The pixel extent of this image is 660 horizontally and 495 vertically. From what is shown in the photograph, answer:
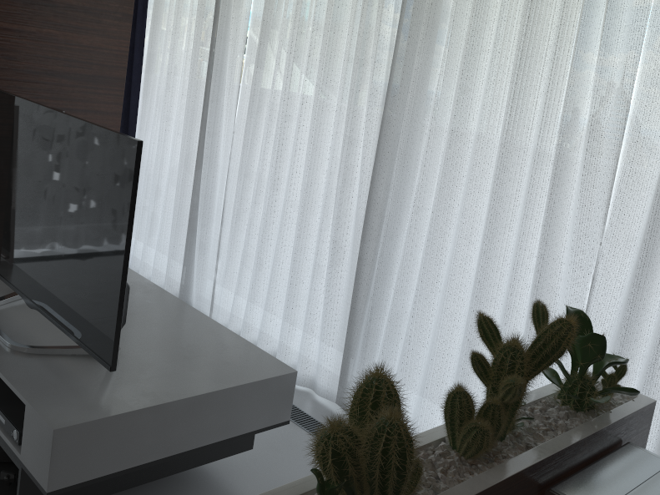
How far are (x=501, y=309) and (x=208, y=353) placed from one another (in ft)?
3.66

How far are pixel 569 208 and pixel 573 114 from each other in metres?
0.34

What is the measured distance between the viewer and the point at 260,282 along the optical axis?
12.9 ft

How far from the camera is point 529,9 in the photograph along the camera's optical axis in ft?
8.48

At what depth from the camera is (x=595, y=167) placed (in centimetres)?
250

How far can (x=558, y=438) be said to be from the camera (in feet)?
4.67

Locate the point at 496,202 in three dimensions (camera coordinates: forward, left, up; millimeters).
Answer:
(2758, -627, 170)

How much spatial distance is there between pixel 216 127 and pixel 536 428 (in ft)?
10.0

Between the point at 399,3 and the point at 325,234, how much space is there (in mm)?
1135

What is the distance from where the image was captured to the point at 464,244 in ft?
9.61

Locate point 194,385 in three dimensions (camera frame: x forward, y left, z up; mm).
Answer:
(2464, 436, -442)

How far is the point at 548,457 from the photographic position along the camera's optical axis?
4.44 ft

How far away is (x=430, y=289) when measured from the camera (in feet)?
10.1

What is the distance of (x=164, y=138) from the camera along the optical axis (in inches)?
178

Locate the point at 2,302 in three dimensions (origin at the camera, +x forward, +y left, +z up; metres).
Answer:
(2.87, 1.23, -0.20)

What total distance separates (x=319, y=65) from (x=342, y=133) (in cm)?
34

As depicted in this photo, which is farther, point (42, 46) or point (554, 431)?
point (42, 46)

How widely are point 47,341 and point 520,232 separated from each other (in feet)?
5.64

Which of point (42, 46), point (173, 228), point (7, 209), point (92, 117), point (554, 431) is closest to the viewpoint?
point (554, 431)

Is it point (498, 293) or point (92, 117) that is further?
point (92, 117)

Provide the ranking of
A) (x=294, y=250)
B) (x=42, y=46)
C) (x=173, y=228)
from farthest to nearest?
(x=173, y=228), (x=294, y=250), (x=42, y=46)

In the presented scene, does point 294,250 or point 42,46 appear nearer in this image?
point 42,46

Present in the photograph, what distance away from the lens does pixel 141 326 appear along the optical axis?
2.87 m
